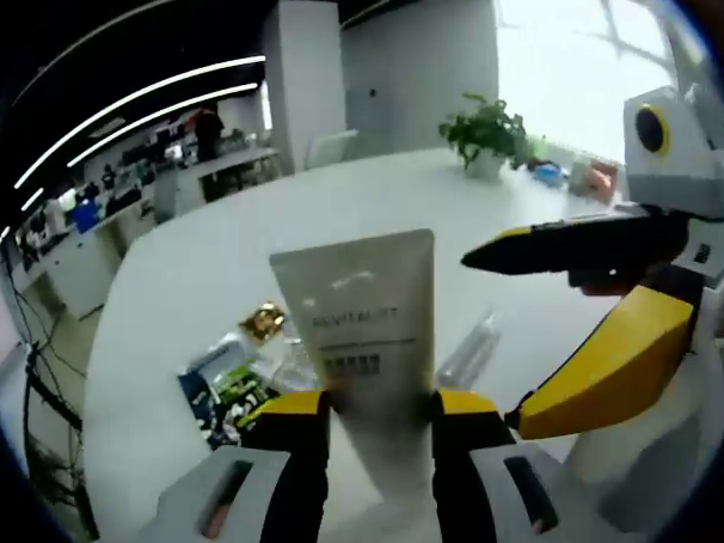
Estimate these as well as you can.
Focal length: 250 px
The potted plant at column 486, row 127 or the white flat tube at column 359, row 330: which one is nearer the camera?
white flat tube

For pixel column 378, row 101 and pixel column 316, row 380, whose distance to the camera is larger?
pixel column 378, row 101

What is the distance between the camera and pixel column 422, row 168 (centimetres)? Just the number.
99.3

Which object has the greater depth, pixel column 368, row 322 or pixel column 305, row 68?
pixel column 305, row 68

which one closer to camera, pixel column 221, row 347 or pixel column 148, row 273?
pixel column 221, row 347

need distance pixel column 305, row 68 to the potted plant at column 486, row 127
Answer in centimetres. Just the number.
240.9

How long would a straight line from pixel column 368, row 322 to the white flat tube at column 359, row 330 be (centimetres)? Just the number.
0.5

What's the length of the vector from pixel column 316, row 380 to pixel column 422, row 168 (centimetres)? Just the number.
98.3

